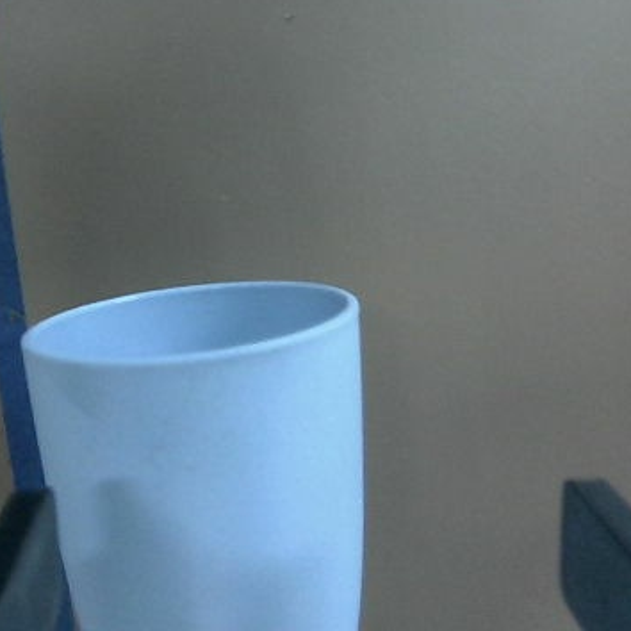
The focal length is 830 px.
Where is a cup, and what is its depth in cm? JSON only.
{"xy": [196, 409], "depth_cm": 16.7}
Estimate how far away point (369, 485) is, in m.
0.251
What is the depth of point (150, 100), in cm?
24.0
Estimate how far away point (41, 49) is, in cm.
23.4
